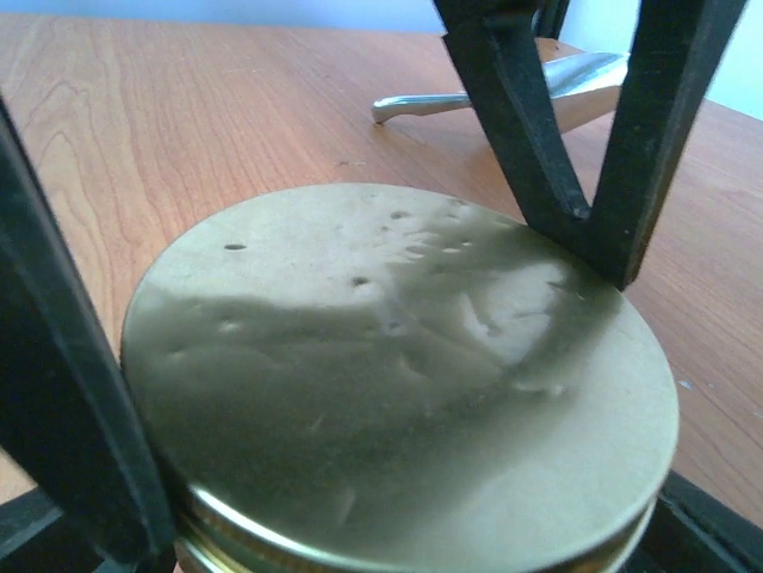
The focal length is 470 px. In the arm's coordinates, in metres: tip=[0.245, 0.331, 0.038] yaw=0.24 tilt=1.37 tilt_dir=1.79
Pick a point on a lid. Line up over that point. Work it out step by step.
Lid: at (394, 394)
Where the gripper would land: (387, 451)
Gap right in the picture ≈ -0.004 m
Gap up in the picture ≈ -0.017 m (measured in the arm's xy plane; from this camera angle, the point appears above the landing spot)
Picture right, in the arm's axes = (cos(yaw), sin(yaw)) = (cos(0.24), sin(0.24)) = (0.971, 0.238)
Picture up, in the arm's axes = (-sin(yaw), cos(yaw)) = (-0.238, 0.971)
Move = gap right * picture right + gap up * picture up = -0.004 * (0.971, 0.238) + (-0.017) * (-0.238, 0.971) = (0.000, -0.017) m
New position = tip + move = (0.245, 0.331) + (0.000, -0.017) = (0.245, 0.314) m
Distance to move = sqrt(0.000^2 + (-0.017)^2) = 0.017 m
Lined up before moving (within 0.02 m)? 0.017 < 0.02, so yes
